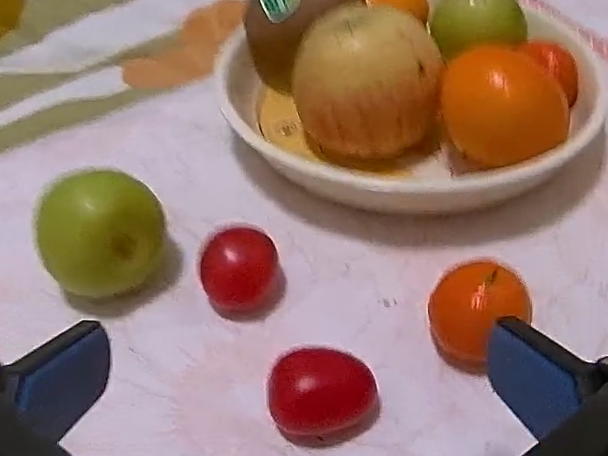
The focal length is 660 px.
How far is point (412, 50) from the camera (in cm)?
28.0
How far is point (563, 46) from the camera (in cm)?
31.5
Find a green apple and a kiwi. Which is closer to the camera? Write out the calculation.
Green apple: pixel (99, 226), depth ≈ 23.7 cm
Kiwi: pixel (278, 16), depth ≈ 32.6 cm
Comparison: 23.7 < 32.6
Closer: green apple
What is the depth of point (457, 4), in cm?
33.3
